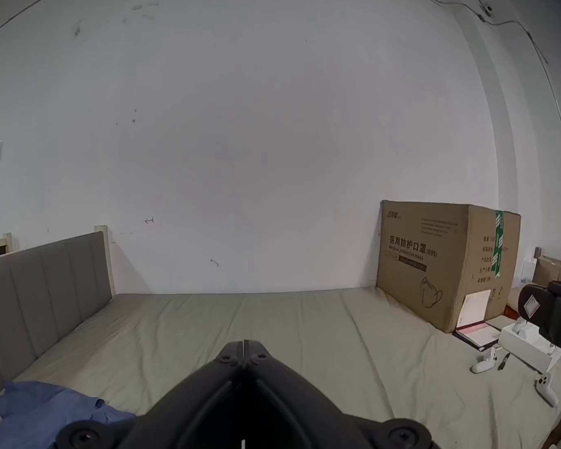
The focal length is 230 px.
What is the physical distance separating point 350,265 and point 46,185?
6.022ft

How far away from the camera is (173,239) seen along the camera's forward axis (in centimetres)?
106.2

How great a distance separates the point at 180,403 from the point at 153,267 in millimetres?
1178

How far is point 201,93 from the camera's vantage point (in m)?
1.031

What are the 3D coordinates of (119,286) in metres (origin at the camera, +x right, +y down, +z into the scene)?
(-0.857, 0.321, 1.012)

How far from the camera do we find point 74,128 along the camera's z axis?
890mm

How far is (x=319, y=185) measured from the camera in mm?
1186

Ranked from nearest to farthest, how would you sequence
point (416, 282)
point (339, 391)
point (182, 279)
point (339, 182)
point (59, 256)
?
point (339, 391), point (59, 256), point (416, 282), point (182, 279), point (339, 182)

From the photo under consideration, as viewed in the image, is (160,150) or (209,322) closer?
(209,322)

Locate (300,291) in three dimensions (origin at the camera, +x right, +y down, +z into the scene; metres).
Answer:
(0.112, 0.343, 1.182)

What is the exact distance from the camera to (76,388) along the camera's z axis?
324 mm

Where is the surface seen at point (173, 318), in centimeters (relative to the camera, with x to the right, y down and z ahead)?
(-42.0, 37.3, 80.4)

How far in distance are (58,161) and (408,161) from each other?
2.049 metres

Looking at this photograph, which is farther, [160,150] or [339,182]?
[339,182]

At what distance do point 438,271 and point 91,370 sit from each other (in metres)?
1.266

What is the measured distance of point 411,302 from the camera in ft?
3.170

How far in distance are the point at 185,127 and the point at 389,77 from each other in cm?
123.8

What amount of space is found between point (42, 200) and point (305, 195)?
1535 mm

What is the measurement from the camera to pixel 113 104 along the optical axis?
3.068ft

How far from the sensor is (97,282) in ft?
2.712

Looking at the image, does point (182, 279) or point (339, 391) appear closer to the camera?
point (339, 391)

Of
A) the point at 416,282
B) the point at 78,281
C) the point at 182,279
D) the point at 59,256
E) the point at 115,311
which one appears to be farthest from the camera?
the point at 182,279

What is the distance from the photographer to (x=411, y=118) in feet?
4.075
